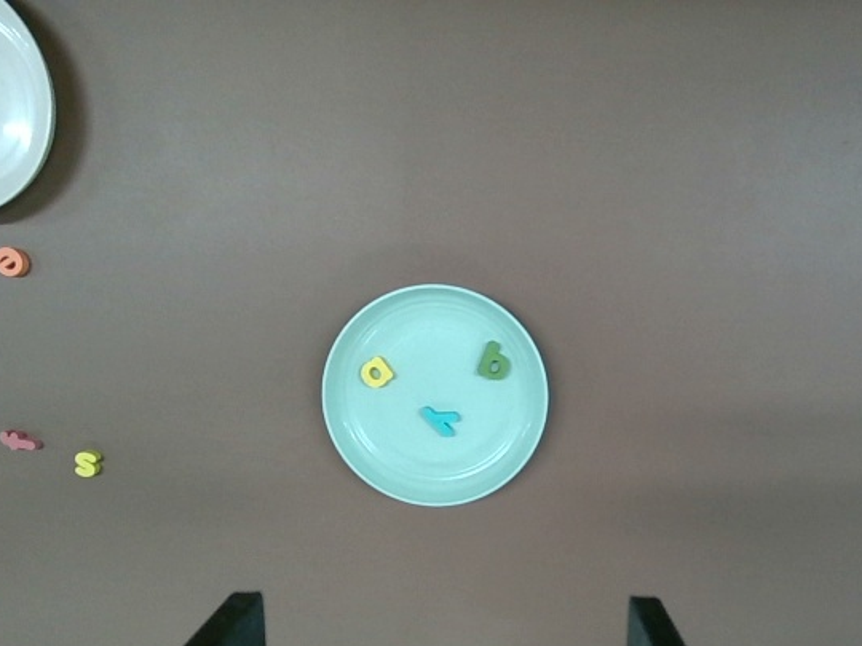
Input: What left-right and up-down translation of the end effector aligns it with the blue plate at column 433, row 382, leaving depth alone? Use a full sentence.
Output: Along its own axes, the gripper should go toward the blue plate at column 433, row 382 by 39 millimetres to the left and 17 millimetres up.
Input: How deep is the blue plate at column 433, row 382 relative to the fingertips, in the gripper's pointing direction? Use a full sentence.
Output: Along the gripper's pointing direction, the blue plate at column 433, row 382 lies ahead of the fingertips by 398 millimetres.
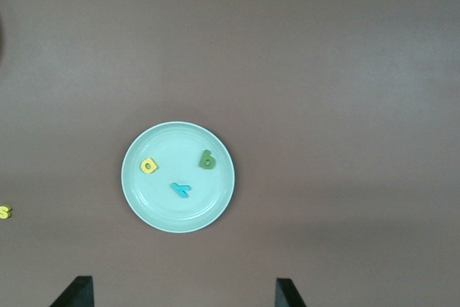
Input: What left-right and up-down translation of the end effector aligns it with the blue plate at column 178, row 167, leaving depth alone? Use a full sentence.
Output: Along its own axes, the gripper should go toward the blue plate at column 178, row 167 by 38 millimetres to the left and 23 millimetres up.
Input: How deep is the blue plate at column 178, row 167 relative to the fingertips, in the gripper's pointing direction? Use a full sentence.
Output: Along the gripper's pointing direction, the blue plate at column 178, row 167 lies ahead of the fingertips by 398 millimetres.
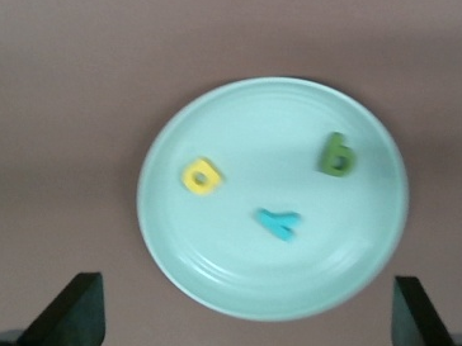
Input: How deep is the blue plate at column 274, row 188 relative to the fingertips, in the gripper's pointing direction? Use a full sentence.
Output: Along the gripper's pointing direction, the blue plate at column 274, row 188 lies ahead of the fingertips by 217 millimetres.
